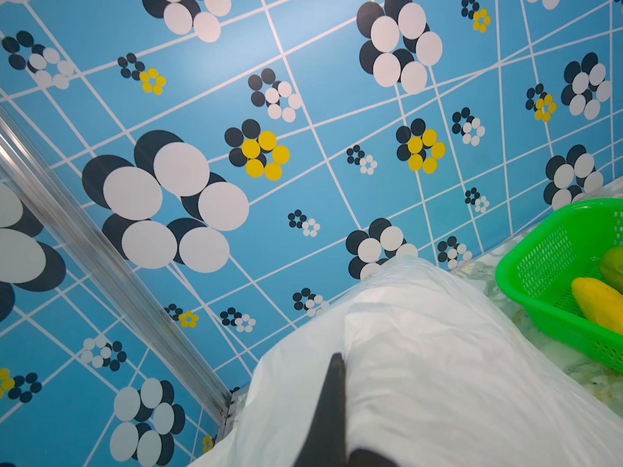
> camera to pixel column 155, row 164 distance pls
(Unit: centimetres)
Roughly 49.9cm
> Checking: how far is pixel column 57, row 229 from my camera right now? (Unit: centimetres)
Roughly 48.6cm
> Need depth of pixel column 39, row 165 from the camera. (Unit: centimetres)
Roughly 47.5cm
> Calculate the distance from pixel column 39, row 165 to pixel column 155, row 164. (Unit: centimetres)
Roughly 16.1cm
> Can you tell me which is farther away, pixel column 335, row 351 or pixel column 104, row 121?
Pixel column 104, row 121
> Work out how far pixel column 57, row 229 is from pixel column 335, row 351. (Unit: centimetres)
Roughly 56.1cm
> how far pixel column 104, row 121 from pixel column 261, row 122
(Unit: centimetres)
Roughly 25.4cm
